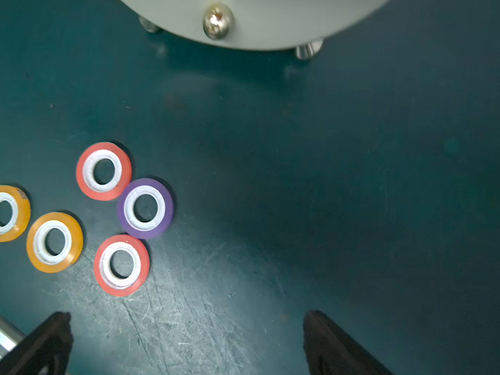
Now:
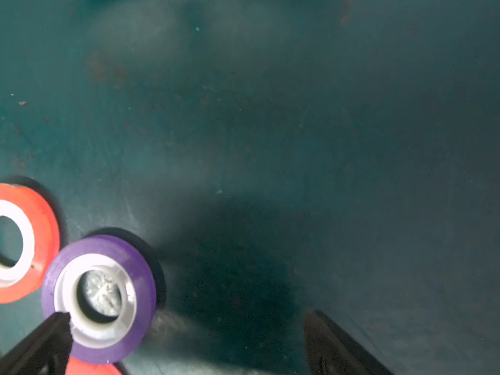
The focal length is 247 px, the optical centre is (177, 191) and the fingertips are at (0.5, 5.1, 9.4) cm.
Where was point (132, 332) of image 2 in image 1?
[157, 228]
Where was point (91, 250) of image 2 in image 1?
[147, 184]
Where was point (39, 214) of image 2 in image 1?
[126, 161]
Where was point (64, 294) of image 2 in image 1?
[129, 202]
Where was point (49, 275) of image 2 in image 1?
[123, 192]
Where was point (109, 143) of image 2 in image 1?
[166, 138]
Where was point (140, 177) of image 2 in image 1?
[177, 157]
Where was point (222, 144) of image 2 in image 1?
[220, 152]
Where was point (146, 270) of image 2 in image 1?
[171, 199]
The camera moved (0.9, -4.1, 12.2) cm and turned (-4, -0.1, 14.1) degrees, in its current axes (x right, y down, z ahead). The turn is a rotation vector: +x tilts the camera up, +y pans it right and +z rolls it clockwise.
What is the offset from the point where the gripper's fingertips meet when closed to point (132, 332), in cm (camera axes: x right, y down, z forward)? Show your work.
Match in image 1: (157, 228)
Lens distortion: small
Without the rotation = (157, 228) rotated by (4, 0.1, -14.1) degrees = (165, 214)
Parallax in y = 214 - 332 = -118 px
Pixels from centre = 214 - 191 = 23 px
Depth = (focal length * move down - pixels from centre * move ahead) / parallax = (247 * (-4.1) - 23 * 12.2) / (-118) = (-1012.7 - 280.6) / (-118) = -1293.3 / (-118) = 11.0 cm
Right of the camera ~ -2.0 cm
Down from the camera ~ 5.9 cm
From the fingertips = (right, down, depth) - fingertips = (-2.0, 5.9, 11.0) - (0.5, 5.1, 9.4) = (-2.5, 0.8, 1.6) cm
Between the fingers? maybe
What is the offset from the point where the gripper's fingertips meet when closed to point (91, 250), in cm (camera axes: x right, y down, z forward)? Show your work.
Match in image 1: (147, 184)
Lens distortion: small
Without the rotation = (147, 184) rotated by (4, 0.1, -14.1) degrees = (144, 174)
Parallax in y = 174 - 250 = -76 px
Pixels from centre = 174 - 191 = -17 px
Depth = (focal length * move down - pixels from centre * move ahead) / parallax = (247 * (-4.1) - (-17) * 12.2) / (-76) = (-1012.7 - (-207.4)) / (-76) = -805.3 / (-76) = 10.6 cm
Right of the camera = (x - centre x) * depth / focal length = (91 - 177) * 10.6 / 247 = -3.7 cm
Down from the camera = (y - centre y) * depth / focal length = (250 - 191) * 10.6 / 247 = 2.5 cm
From the fingertips = (right, down, depth) - fingertips = (-3.7, 2.5, 10.6) - (0.5, 5.1, 9.4) = (-4.2, -2.6, 1.2) cm
Between the fingers? no
